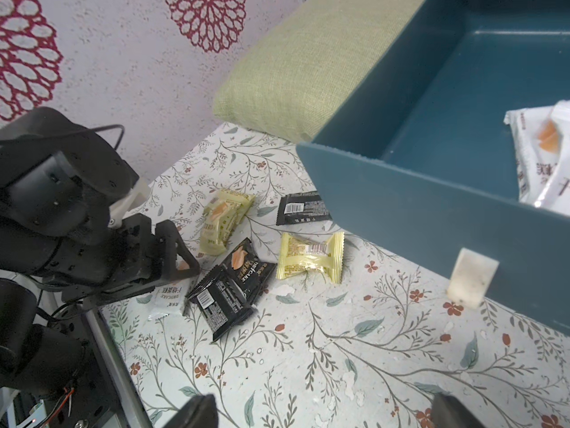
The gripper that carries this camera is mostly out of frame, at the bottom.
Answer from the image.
The Euclidean distance from the gripper fingertips to the black packet near (226, 309) is 11.0 inches.
In the gripper's forward direction, the gap from the tips to the green cushion near (291, 81) measures 14.9 inches.
With the gripper as reference, the yellow crinkly packet near (304, 255) sits to the left.
For the fingertips to be even with the yellow crinkly packet near (304, 255), the arm must advance 9.4 inches.
